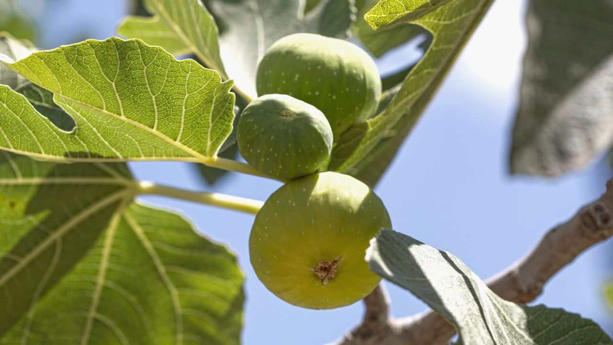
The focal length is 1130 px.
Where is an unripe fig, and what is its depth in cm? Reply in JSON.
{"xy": [317, 240], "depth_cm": 32.4}
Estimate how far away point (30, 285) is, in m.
0.435
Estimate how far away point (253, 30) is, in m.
0.457
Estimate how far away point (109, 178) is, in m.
0.428
